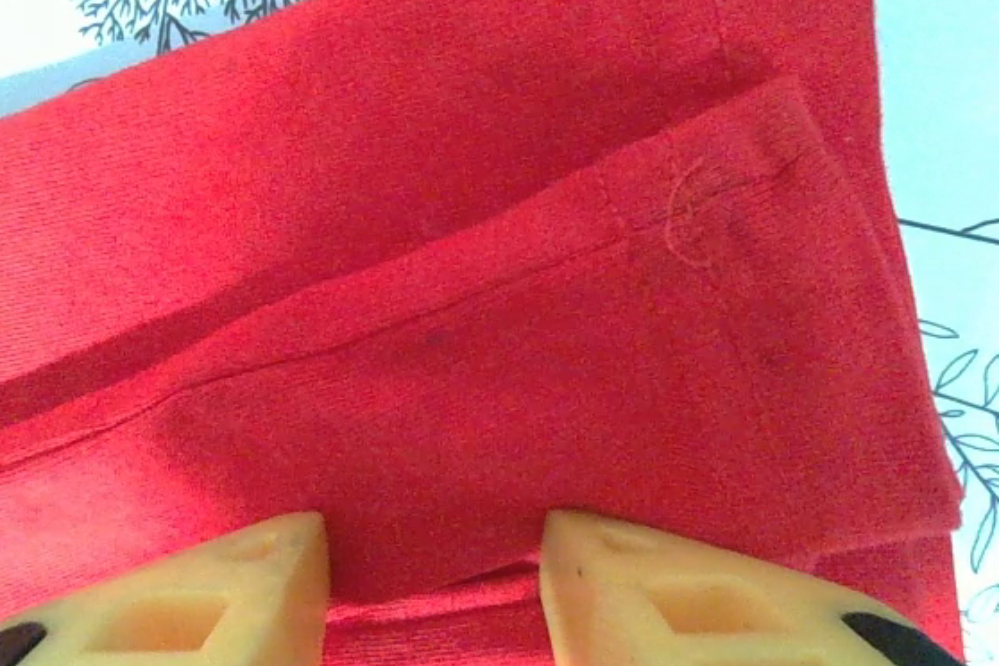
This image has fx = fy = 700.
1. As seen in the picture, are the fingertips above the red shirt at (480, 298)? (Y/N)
N.
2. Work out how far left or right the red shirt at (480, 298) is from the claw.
Right by 0.005 m.
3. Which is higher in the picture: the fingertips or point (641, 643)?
The fingertips.
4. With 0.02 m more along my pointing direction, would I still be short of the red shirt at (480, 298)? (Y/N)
N.
